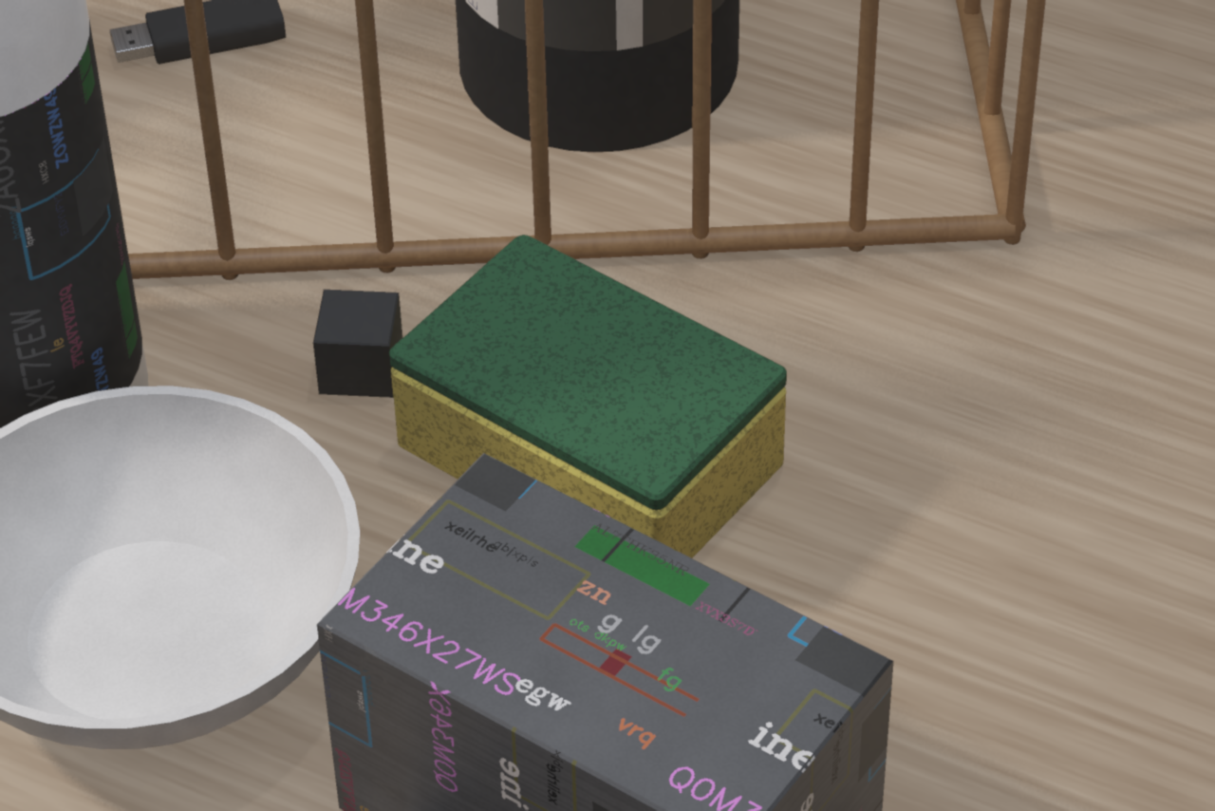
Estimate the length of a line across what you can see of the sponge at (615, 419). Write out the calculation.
Physical size ≈ 10.2 cm
Endpoints: (422, 321), (756, 492)
Size in pixels = √((756 - 422)² + (492 - 321)²) = 375 px
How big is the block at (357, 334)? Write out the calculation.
Physical size ≈ 2.9 cm
Endpoints: (355, 395), (360, 290)
Size in pixels = √((360 - 355)² + (395 - 290)²) = 105 px
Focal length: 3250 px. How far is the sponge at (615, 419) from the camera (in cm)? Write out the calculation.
Depth = focal length · physical size / size in pixels = 3250 · 10.2 / 375 = 88.4 cm
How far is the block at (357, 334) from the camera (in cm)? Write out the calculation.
Depth = focal length · physical size / size in pixels = 3250 · 2.9 / 105 = 89.8 cm
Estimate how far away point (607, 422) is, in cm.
86.0
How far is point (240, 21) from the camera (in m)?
1.022
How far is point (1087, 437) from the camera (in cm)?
90.6
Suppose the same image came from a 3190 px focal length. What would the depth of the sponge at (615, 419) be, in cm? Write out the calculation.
Depth = focal length · physical size / size in pixels = 3190 · 10.2 / 375 = 86.8 cm
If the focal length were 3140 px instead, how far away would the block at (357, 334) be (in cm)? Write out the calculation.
Depth = focal length · physical size / size in pixels = 3140 · 2.9 / 105 = 86.7 cm
